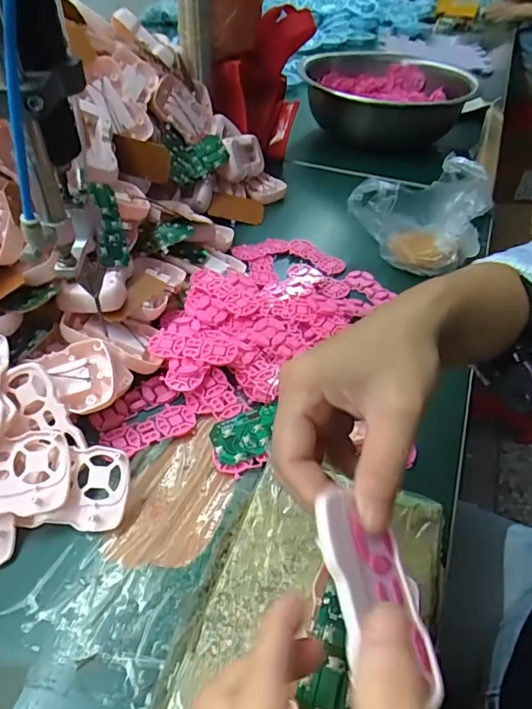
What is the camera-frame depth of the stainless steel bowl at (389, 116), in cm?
84.7
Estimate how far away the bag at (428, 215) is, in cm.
56.2
